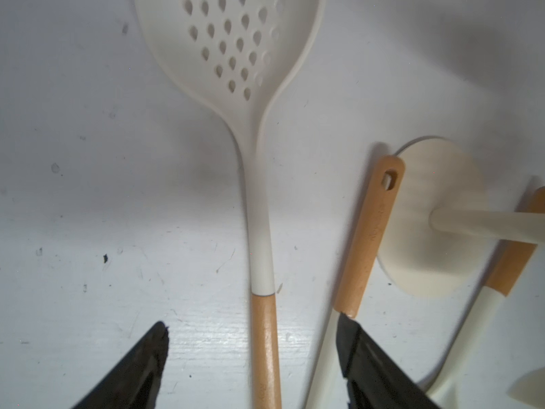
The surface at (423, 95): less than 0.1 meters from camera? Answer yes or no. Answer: no
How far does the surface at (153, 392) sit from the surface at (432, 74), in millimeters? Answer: 293 millimeters
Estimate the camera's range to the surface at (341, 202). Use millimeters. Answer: 196 millimeters
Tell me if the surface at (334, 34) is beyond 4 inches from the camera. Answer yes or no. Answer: yes
